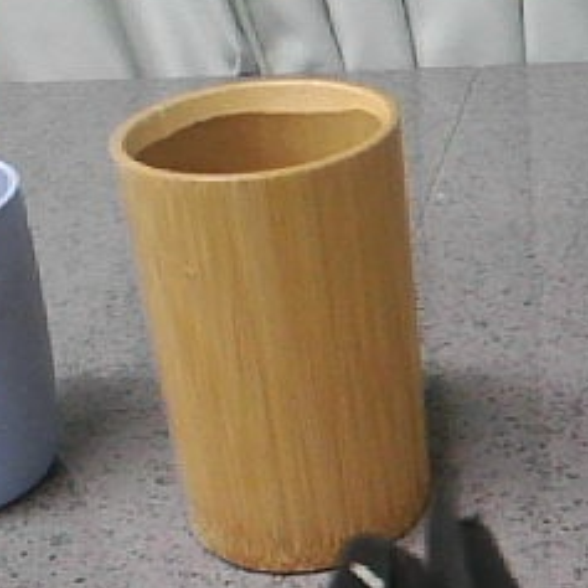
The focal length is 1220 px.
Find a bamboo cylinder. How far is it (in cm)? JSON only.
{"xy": [264, 184], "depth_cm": 31.9}
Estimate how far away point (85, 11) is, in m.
0.820
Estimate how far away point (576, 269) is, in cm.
52.8
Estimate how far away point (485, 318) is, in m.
0.499
